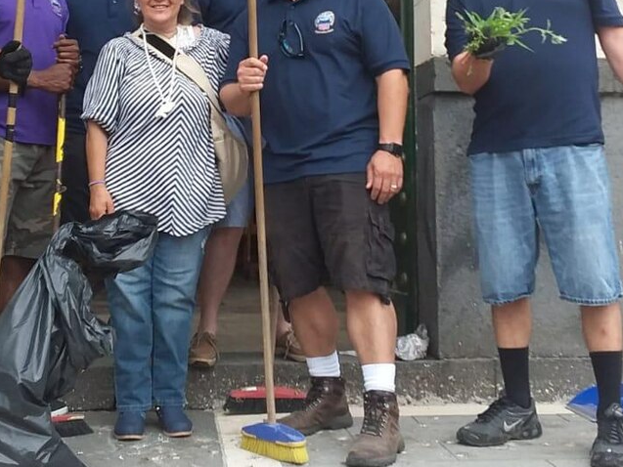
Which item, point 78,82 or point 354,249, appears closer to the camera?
point 354,249

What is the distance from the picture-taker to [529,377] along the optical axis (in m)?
4.58

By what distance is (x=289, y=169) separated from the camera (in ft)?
12.9

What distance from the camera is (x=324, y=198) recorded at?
383 cm

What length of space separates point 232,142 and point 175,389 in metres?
0.97

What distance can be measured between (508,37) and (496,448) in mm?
1490

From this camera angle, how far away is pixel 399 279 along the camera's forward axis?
530 cm

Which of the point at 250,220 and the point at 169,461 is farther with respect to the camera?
the point at 250,220

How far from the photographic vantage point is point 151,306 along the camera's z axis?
4025 millimetres

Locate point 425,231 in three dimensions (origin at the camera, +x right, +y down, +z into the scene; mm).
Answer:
(528, -14, 4917)

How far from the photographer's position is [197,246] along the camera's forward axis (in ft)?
13.1

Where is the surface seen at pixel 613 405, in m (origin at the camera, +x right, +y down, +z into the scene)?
(1.05, 0.60, 3.77)

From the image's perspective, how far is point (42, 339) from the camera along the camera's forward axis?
11.1 feet

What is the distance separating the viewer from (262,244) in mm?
3924

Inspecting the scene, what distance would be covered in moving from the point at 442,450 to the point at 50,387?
4.64 ft

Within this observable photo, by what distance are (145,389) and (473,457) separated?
1219 millimetres

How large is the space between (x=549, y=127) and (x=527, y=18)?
1.33 ft

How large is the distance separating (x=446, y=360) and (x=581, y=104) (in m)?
1.46

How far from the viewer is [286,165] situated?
3.93 metres

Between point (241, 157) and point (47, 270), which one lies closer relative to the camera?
point (47, 270)

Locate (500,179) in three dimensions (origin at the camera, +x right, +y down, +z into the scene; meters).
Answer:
(0.70, -0.20, 3.92)
